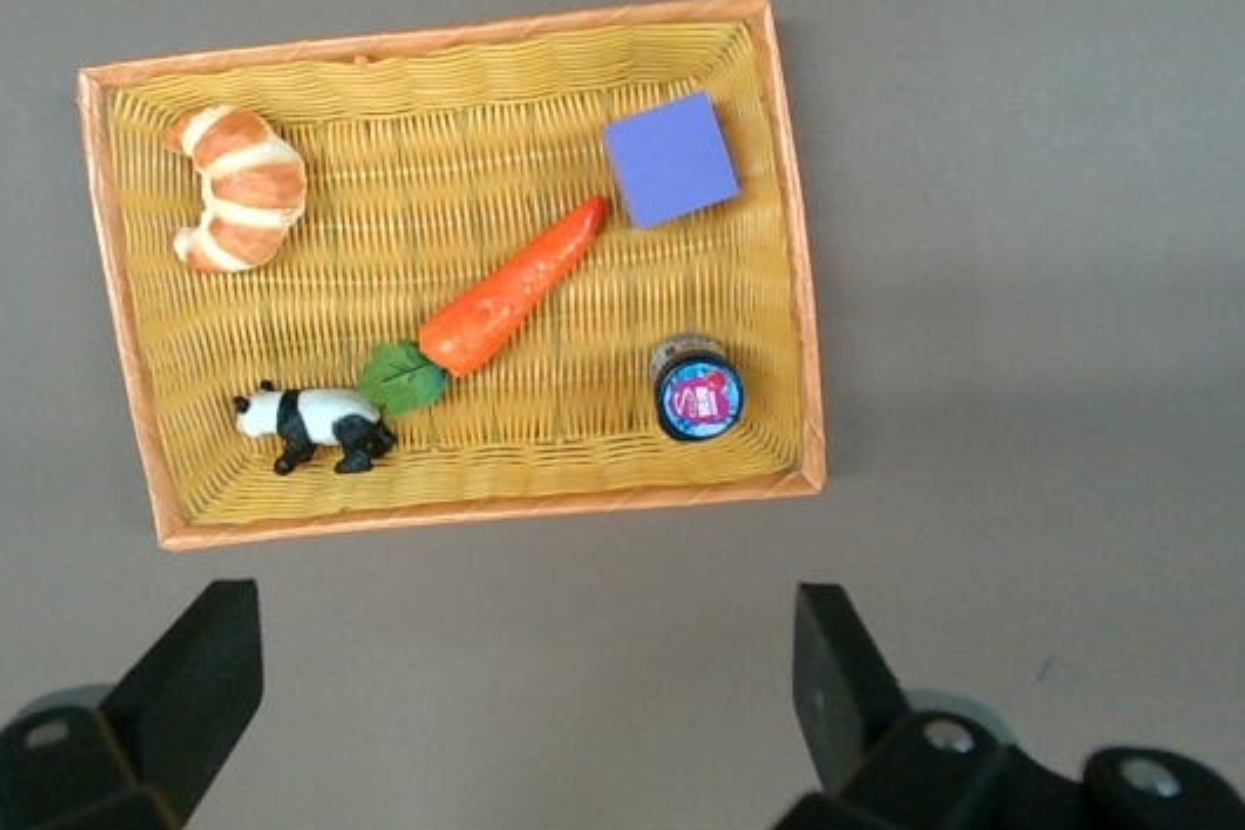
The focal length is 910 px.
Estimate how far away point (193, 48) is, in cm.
56.7
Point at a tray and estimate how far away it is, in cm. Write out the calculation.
Position in the image: (448, 141)
Edges: (113, 316), (806, 239)
Size in pixels = √((806 - 113)² + (316 - 239)²) = 697 px
Actual size ≈ 39.8 cm
Distance from the camera = focal length · actual size / size in pixels = 910 · 39.8 / 697 = 52.0 cm
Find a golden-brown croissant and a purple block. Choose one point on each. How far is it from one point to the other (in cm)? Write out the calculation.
Golden-brown croissant: at (252, 172), depth ≈ 51.9 cm
Purple block: at (667, 153), depth ≈ 50.4 cm
Difference in the image plane ≈ 23.6 cm
Depth difference = 51.9 - 50.4 = 1.5 cm
Straight-line distance = √(difference in the image plane² + depth difference²) = √(23.6² + 1.5²) = 23.6 cm
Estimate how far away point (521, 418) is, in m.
0.582
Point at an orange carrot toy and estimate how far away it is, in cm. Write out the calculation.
Position in the image: (406, 376)
Edges: (369, 399), (591, 243)
Size in pixels = √((591 - 369)² + (399 - 243)²) = 271 px
Actual size ≈ 16.0 cm
Distance from the camera = focal length · actual size / size in pixels = 910 · 16.0 / 271 = 53.7 cm
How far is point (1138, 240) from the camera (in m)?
0.568
